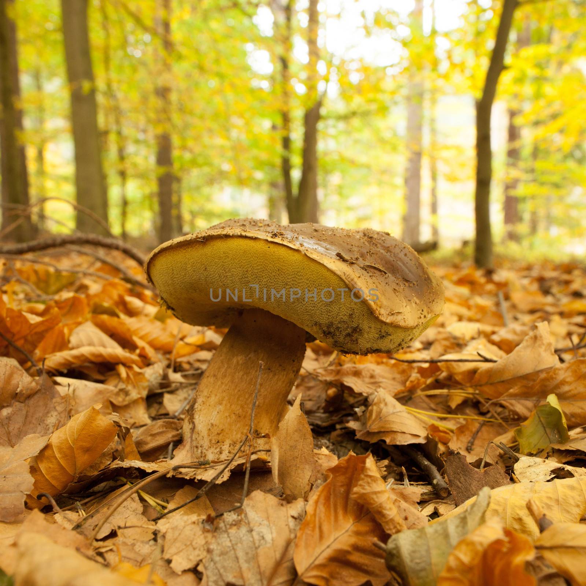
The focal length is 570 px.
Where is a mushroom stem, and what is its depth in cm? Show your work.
Location: (239, 386)
Edges: (193, 460), (286, 321)
Size in the image = √((286 − 193)² + (460 − 321)²) = 167 px
Real size ≈ 8.0 cm
Depth = focal length × real size ÷ size in the image = 570 × 8.0 ÷ 167 = 27.3 cm
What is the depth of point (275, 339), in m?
0.272
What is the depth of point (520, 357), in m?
0.299
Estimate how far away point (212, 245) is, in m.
0.212
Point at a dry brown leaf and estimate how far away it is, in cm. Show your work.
Location: (293, 453)
Edges: (293, 497), (297, 395)
Size in the image = √((297 − 293)² + (497 − 395)²) = 102 px
Real size ≈ 4.1 cm
Depth = focal length × real size ÷ size in the image = 570 × 4.1 ÷ 102 = 22.9 cm
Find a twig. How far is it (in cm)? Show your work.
Location: (230, 461)
Edges: (158, 520), (263, 364)
Size in the image = √((263 − 158)² + (520 − 364)²) = 188 px
Real size ≈ 7.2 cm
Depth = focal length × real size ÷ size in the image = 570 × 7.2 ÷ 188 = 21.8 cm
